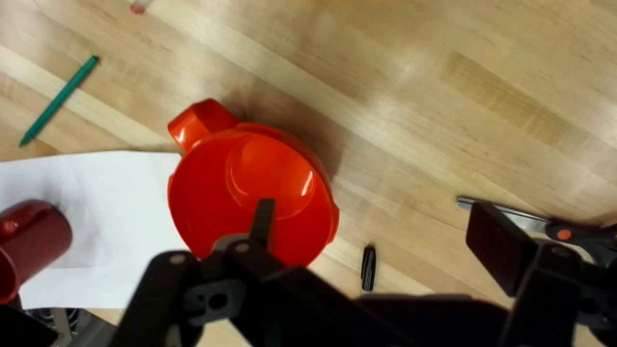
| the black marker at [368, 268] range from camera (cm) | 37.3 |
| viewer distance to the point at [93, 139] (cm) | 37.7 |
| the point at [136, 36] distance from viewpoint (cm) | 33.4 |
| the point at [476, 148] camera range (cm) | 32.7 |
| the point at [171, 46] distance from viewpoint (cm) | 33.4 |
